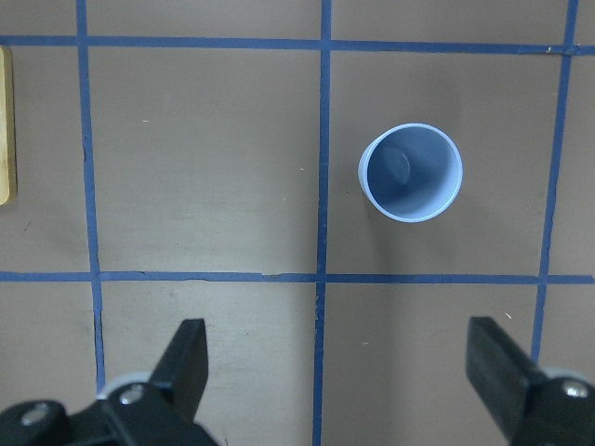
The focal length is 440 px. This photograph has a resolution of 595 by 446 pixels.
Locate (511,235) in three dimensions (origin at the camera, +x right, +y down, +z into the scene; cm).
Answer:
(21.9, 1.5, 46.0)

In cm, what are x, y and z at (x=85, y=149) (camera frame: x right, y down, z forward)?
(-22.3, -7.3, 43.9)

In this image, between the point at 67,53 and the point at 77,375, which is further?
the point at 77,375

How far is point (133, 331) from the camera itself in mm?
470

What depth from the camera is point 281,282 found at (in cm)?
46.4

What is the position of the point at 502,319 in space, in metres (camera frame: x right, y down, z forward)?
(0.215, 0.107, 0.474)

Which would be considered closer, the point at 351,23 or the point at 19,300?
the point at 351,23

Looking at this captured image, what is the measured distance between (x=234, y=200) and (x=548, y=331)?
371 millimetres

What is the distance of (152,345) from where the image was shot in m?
0.47

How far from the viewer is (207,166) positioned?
1.456ft

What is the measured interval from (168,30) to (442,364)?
1.482 feet

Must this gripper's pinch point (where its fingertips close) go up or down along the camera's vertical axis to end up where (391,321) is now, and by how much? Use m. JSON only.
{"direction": "down", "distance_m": 0.070}

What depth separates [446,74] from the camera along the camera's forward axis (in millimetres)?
433

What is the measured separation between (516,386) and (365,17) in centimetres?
39.6

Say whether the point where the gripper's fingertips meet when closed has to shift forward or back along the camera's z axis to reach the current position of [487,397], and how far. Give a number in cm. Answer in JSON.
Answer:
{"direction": "back", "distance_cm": 3.2}

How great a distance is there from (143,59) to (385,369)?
41.1 centimetres

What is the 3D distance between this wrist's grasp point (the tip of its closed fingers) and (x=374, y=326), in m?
0.33

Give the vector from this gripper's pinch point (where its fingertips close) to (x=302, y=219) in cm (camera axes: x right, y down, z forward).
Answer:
(-1.4, -4.0, 29.5)

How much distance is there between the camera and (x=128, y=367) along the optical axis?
1.563 ft

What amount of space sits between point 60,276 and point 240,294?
0.19 metres

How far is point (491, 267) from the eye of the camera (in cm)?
46.5

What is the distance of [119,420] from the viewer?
90 millimetres

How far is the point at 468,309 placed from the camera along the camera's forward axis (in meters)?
0.47

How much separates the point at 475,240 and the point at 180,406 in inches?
16.10

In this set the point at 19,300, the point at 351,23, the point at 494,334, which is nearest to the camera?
the point at 494,334

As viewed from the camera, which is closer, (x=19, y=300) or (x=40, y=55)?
(x=40, y=55)

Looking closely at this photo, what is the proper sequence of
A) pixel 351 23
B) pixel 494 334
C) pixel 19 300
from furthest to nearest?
pixel 19 300
pixel 351 23
pixel 494 334
